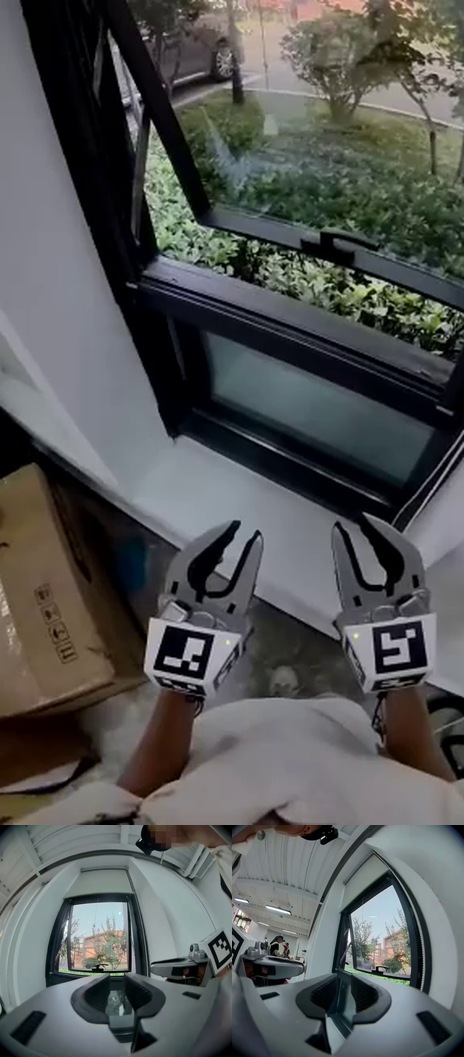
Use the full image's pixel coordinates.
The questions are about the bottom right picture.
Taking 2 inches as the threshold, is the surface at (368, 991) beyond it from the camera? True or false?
true

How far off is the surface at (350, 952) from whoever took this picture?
It's roughly 87.8 centimeters from the lens.

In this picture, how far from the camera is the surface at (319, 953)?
Depth: 67.2 centimeters.

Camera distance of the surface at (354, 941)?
Its depth is about 87.4 centimeters.

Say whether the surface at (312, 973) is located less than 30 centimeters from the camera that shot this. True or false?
false

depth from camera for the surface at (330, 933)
Its depth is about 78.0 centimeters.

